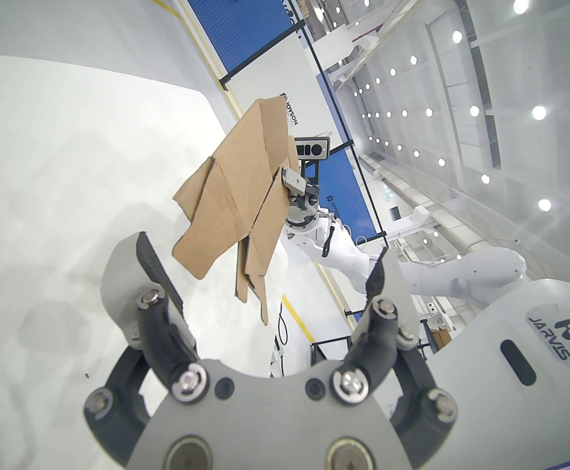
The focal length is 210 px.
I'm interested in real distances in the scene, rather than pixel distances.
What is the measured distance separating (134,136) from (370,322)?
15.40 inches

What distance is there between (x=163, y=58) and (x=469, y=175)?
5.66 m

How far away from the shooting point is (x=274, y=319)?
53.2cm

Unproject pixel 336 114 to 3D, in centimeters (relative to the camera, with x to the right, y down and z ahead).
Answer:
(82.7, -160.6, 269.9)

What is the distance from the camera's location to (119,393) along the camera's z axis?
6.4 centimetres

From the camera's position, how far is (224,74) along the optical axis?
2.69m

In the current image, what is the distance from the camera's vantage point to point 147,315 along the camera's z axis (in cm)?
7.5

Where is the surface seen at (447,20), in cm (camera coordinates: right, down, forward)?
(293.4, -365.2, 309.2)

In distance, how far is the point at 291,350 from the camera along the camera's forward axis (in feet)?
6.00

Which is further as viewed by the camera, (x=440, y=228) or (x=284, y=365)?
(x=440, y=228)

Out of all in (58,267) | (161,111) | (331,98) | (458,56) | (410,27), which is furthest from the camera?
(410,27)

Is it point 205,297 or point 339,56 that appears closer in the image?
point 205,297

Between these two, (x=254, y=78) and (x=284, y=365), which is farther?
(x=254, y=78)

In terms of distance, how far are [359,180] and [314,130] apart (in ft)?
3.03

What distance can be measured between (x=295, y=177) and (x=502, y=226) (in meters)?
5.63

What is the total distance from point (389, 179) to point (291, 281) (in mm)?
5059

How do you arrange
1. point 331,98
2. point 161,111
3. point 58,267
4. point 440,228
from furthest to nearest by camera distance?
point 440,228 → point 331,98 → point 161,111 → point 58,267

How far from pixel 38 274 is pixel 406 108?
22.000ft

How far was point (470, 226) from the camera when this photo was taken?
4.45 metres

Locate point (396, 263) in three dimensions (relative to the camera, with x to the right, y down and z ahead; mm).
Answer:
(63, 13, 107)

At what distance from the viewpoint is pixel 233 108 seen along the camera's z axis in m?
2.78

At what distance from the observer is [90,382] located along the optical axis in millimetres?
172

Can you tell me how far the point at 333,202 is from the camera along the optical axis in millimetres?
3176
